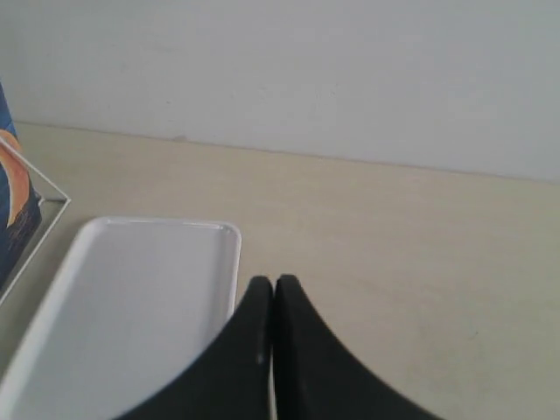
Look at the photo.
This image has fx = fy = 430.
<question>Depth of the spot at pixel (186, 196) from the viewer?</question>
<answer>59.4 centimeters</answer>
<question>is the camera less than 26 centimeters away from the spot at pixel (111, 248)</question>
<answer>no</answer>
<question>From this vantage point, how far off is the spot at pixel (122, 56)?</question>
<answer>61.0 centimeters</answer>
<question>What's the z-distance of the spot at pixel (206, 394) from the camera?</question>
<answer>6.5 centimeters</answer>
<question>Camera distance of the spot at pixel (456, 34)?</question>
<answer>52.8 centimeters</answer>
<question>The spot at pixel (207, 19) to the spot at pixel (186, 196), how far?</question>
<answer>23.3 centimeters</answer>
